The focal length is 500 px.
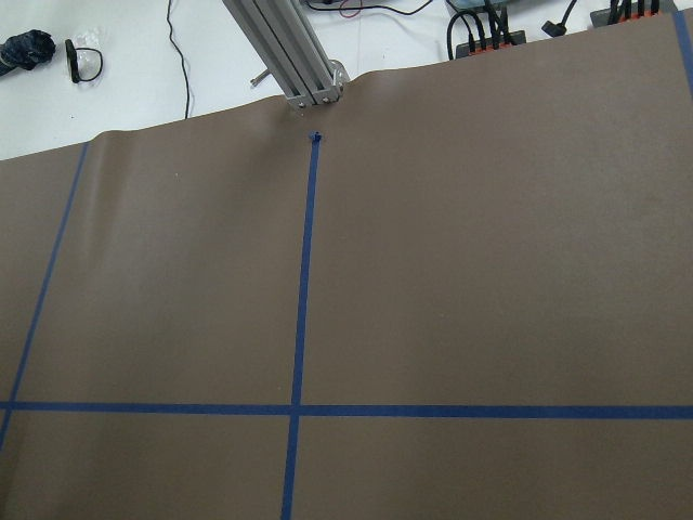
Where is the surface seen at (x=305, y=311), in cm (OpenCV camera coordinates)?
(-4.5, 5.7, 53.6)

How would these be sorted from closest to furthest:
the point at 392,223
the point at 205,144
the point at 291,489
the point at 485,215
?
the point at 291,489
the point at 485,215
the point at 392,223
the point at 205,144

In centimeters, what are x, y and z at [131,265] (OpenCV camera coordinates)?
(-28.1, 1.0, 65.1)

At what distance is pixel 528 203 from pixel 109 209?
55.8 cm

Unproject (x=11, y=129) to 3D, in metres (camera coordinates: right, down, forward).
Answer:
(-0.721, -0.276, 1.068)

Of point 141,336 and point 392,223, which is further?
point 141,336

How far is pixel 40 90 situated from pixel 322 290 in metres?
0.93

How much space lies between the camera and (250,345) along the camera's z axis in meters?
0.54

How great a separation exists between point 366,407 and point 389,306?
10.1cm

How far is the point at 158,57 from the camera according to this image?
984 millimetres

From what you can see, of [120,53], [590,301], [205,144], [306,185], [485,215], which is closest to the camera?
[590,301]

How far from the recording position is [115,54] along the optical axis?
40.90 inches

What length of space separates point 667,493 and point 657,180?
0.873 feet

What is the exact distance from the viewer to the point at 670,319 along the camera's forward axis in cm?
41.3

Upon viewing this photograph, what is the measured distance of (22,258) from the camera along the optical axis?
735 millimetres

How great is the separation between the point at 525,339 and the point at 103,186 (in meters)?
0.61

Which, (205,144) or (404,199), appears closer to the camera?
(404,199)

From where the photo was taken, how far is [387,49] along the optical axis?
779mm

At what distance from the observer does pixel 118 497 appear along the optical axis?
0.53 m

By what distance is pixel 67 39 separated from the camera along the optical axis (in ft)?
3.42

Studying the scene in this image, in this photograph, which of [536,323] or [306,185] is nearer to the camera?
[536,323]

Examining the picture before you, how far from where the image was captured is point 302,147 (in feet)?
2.05

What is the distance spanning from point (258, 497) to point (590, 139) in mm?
476
